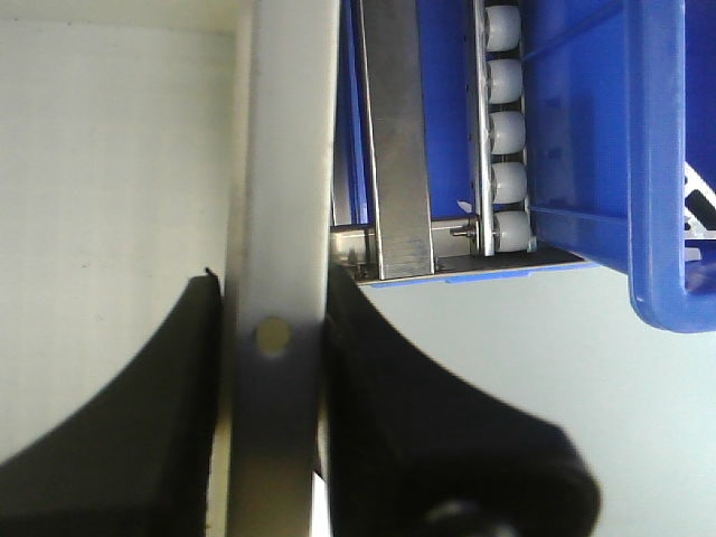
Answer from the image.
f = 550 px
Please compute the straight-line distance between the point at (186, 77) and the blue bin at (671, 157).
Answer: Best guess: 22.7 centimetres.
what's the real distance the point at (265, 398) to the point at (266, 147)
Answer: It comes to 4.3 centimetres.
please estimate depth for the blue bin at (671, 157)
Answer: The camera is 21.4 centimetres from the blue bin at (671, 157).
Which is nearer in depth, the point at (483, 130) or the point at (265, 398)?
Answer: The point at (265, 398) sits closer.
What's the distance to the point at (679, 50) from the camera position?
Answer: Maybe 21.1 centimetres.
